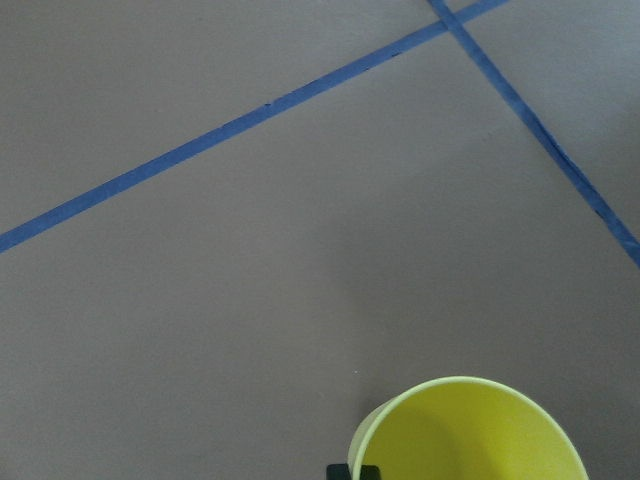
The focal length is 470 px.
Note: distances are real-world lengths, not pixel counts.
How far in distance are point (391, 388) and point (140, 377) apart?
13.0 centimetres

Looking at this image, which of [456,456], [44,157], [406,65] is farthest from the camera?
[406,65]

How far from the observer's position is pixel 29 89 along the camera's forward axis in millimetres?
284

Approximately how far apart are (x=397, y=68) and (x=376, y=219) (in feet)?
0.341

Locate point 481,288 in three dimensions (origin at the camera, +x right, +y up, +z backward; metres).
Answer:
(0.090, -0.026, -0.260)

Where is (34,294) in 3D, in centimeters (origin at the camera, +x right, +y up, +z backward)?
(-15.3, -2.8, -24.8)

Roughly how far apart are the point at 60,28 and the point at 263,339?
0.238m

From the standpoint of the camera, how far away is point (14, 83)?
0.284 m

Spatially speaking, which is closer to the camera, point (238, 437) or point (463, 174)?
point (238, 437)

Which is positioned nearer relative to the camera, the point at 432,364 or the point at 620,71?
the point at 432,364

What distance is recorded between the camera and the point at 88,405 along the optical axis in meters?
0.234

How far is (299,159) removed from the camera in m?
0.277

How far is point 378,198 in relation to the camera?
27.2cm

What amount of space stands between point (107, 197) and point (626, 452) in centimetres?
31.0

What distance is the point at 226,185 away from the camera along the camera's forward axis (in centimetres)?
27.1

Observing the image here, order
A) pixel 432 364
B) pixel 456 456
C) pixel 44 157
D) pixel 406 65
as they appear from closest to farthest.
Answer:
pixel 456 456 < pixel 432 364 < pixel 44 157 < pixel 406 65

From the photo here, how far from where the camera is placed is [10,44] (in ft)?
0.958

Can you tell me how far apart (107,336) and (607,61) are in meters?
0.351

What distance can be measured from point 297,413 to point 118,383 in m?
0.093

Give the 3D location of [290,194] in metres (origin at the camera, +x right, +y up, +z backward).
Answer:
(-0.017, 0.028, -0.271)

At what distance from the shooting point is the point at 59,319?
245 millimetres

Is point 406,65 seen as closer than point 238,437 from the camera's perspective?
No

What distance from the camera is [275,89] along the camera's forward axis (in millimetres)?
290
